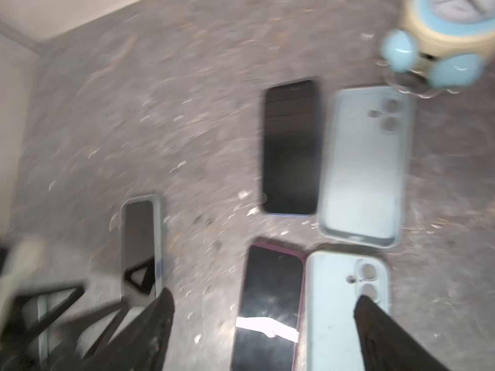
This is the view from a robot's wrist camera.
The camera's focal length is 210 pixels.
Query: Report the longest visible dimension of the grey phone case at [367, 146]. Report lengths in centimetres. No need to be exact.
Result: 16 centimetres
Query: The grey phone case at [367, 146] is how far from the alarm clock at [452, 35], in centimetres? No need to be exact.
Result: 10 centimetres
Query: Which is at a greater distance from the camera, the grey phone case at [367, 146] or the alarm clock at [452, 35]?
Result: the grey phone case
